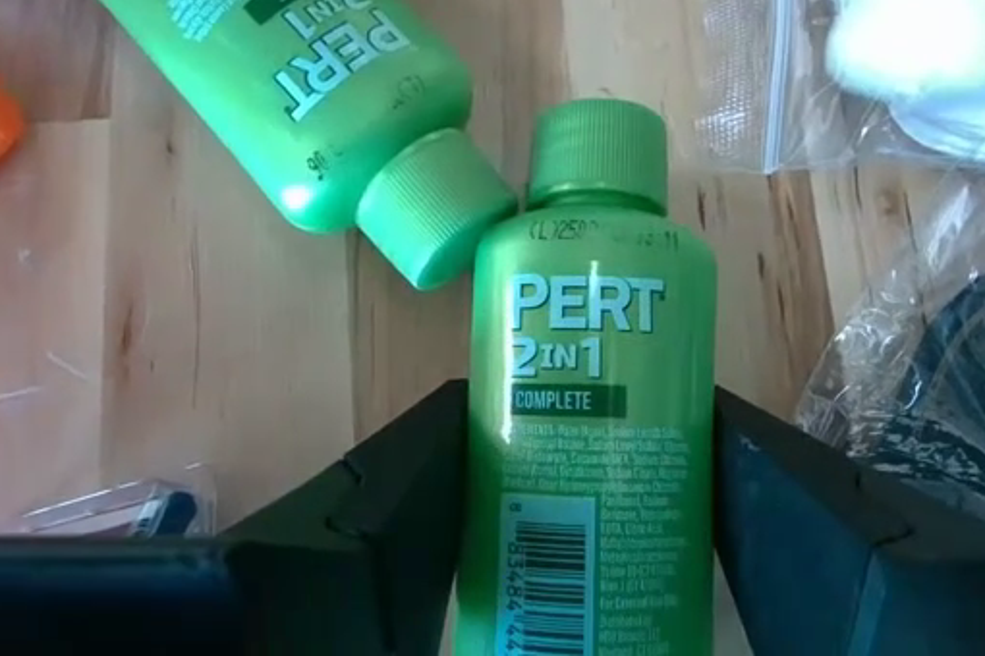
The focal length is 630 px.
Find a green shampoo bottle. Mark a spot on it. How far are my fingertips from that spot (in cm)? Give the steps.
Where the fingertips would meet: at (583, 423), depth ≈ 11.0 cm
Green shampoo bottle: at (584, 577), depth ≈ 7.7 cm
Ahead = object depth − fingertip depth = 7.7 − 11.0 = -3.3 cm
Right of the fingertips ≈ -0.3 cm
Down from the fingertips ≈ 1.4 cm
Total distance = √(ahead² + right² + down²) = √((-3.3)² + (-0.3)² + 1.4²) = 3.6 cm
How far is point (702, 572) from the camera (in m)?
0.083
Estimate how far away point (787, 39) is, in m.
0.109
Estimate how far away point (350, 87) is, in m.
0.085
